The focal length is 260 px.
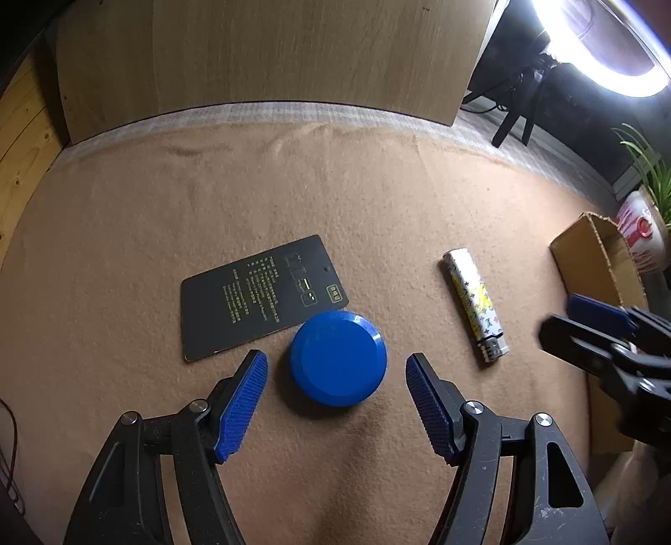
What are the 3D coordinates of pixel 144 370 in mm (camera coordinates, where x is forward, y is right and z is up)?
(115, -115, -50)

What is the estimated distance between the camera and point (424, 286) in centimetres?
16.7

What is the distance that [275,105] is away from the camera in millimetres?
236

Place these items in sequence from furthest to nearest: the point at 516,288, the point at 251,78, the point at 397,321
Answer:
the point at 251,78 > the point at 516,288 > the point at 397,321

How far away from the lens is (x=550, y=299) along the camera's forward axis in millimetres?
189

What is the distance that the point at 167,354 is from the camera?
122mm

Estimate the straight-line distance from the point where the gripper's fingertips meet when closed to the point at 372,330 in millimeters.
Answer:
22

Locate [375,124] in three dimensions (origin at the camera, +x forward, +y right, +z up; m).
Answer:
(0.247, 0.042, 0.180)

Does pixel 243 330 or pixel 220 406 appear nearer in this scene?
pixel 220 406

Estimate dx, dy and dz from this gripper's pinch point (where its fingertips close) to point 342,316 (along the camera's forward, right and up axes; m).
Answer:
(0.005, 0.003, 0.018)

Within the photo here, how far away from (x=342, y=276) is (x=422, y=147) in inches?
7.09

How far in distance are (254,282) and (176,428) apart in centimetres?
10.0

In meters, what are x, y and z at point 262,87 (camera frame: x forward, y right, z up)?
(0.222, -0.086, 0.225)

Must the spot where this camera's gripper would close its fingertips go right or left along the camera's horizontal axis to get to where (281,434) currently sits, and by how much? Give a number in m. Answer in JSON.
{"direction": "left", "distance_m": 0.030}

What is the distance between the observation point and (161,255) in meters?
0.145

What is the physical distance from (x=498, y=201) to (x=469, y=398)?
8.01 inches

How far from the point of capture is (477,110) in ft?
1.156

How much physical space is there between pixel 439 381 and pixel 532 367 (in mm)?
137

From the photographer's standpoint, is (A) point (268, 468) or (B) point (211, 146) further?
(B) point (211, 146)

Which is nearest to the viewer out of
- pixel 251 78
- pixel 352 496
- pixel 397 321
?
pixel 352 496

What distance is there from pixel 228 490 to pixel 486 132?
513mm

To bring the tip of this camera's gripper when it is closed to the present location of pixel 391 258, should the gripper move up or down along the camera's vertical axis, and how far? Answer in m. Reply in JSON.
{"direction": "up", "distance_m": 0.053}

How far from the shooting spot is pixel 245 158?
189mm

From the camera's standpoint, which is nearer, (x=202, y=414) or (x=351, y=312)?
(x=202, y=414)

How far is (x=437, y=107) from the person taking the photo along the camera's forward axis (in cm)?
25.9

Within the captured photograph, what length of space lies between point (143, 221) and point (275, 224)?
0.108 meters

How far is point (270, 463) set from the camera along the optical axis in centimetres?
11.0
